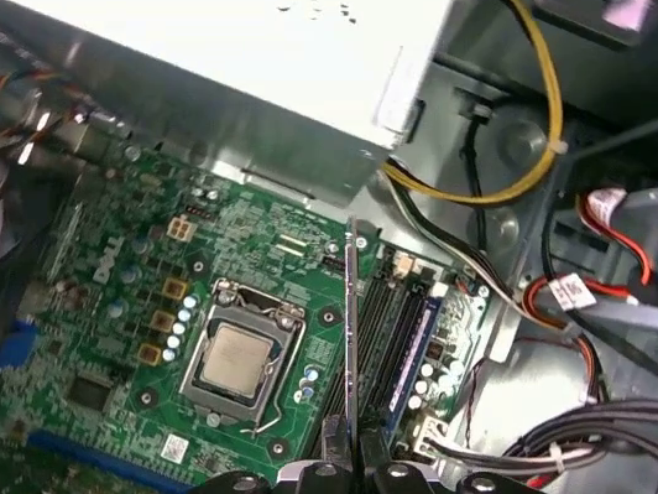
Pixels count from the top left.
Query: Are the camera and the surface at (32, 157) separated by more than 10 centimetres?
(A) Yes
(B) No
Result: A
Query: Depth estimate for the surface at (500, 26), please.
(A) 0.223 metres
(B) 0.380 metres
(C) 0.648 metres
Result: A
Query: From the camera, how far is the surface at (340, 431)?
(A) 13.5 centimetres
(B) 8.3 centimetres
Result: A
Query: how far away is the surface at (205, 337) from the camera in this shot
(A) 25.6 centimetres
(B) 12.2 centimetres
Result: A
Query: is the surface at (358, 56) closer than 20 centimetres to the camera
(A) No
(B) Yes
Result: B
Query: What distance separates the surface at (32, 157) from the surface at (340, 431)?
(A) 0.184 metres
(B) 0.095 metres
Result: A
